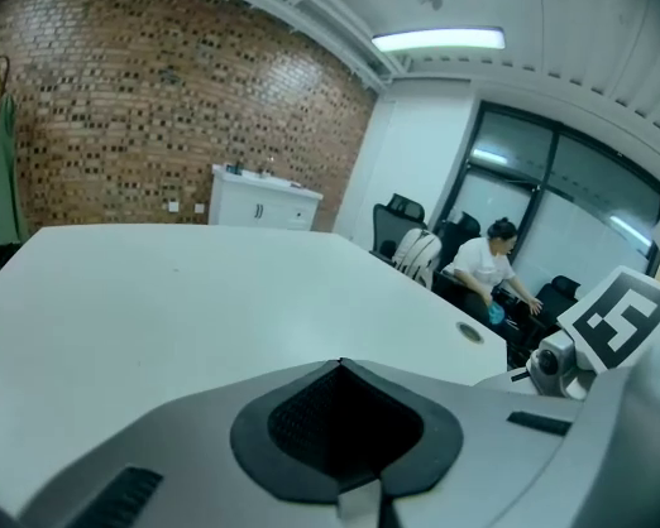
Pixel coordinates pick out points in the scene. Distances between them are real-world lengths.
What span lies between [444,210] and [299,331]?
233.6 centimetres

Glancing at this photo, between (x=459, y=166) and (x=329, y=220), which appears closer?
(x=459, y=166)

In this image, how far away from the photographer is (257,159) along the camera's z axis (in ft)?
5.682

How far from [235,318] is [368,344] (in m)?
0.164

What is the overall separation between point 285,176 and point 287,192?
52.2 centimetres

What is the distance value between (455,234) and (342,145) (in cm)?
176.0

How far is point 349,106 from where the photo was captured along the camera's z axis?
2.017 metres

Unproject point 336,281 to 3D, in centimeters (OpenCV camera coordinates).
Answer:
(1.3, 3.2, 35.6)

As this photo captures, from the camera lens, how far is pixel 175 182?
4.417 ft

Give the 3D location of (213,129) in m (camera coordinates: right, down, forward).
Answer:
(-1.022, -1.174, 1.328)

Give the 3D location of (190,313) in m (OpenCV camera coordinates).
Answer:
(-0.154, 0.054, 0.181)

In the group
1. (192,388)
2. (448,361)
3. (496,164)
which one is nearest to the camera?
(192,388)

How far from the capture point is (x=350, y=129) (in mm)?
2213

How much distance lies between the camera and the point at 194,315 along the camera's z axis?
18.1 cm

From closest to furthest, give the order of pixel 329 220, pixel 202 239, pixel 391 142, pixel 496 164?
pixel 202 239 < pixel 496 164 < pixel 391 142 < pixel 329 220

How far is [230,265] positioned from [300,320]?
149mm

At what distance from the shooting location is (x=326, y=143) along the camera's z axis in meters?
2.116

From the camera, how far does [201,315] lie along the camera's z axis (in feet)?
0.609

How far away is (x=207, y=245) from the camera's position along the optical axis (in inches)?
12.48

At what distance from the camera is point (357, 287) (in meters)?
0.358

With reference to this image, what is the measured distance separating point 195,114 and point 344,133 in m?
1.713

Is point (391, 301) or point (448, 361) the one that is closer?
point (448, 361)

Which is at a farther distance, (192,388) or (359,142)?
(359,142)
